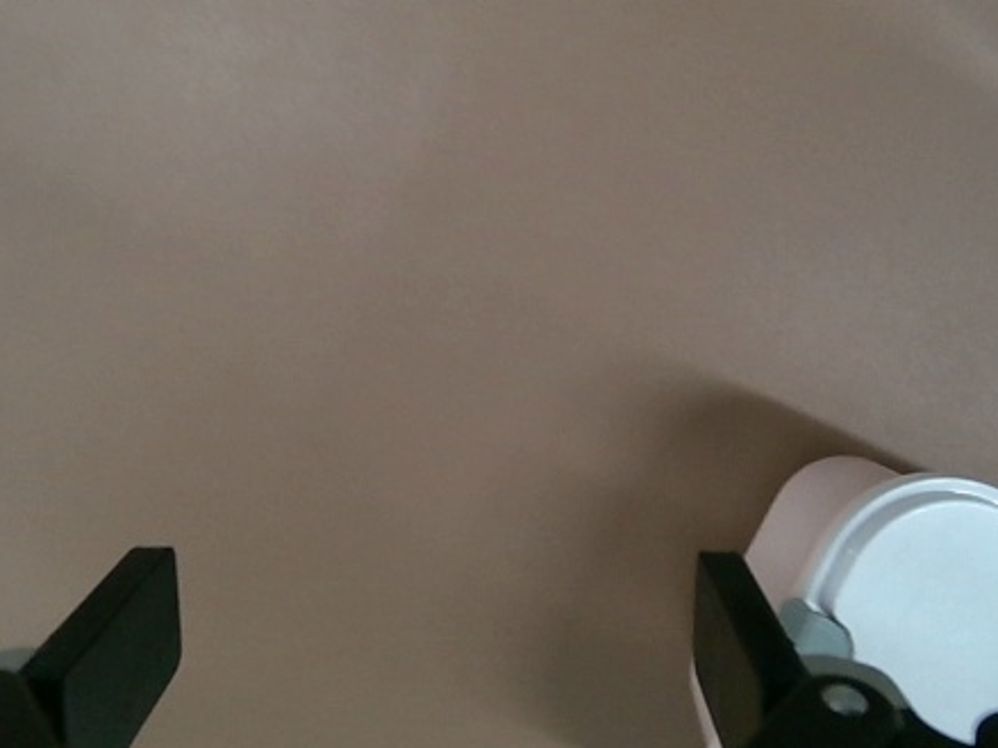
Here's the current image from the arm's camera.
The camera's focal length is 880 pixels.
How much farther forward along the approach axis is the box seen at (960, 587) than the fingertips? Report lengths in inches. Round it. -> Something like 9in.
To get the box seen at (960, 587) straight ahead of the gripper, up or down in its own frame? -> The gripper should go down.
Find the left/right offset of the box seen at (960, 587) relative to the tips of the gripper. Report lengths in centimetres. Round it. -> It's 23cm to the right.
